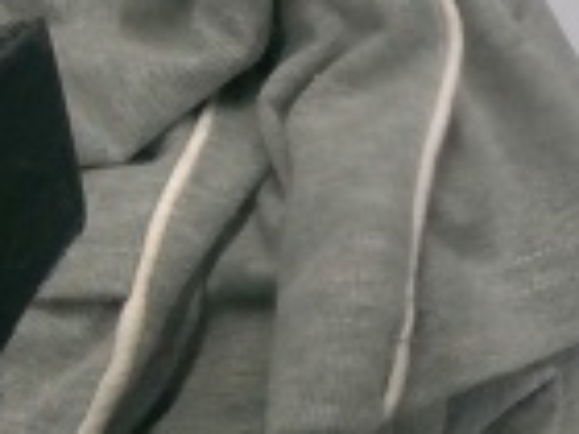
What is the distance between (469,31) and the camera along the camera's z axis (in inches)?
6.23

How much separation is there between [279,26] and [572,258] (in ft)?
0.231

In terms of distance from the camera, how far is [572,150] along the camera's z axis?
16.5 cm

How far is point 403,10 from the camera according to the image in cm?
14.3

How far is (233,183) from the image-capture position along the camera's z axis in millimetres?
154

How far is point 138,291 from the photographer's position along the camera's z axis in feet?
0.469

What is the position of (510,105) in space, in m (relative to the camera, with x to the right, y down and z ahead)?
(0.041, -0.021, 0.163)

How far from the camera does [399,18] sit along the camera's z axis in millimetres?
144

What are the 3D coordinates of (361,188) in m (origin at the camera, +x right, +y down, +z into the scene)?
(0.011, -0.004, 0.132)

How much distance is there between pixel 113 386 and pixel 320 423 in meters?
0.037

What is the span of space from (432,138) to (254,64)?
1.91 inches

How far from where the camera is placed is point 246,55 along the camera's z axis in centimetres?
16.0

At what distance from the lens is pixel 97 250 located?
14.7 cm

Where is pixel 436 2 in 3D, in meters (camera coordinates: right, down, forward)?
(0.024, -0.036, 0.145)

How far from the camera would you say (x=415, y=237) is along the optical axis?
13.2 cm

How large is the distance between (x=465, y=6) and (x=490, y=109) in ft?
0.066
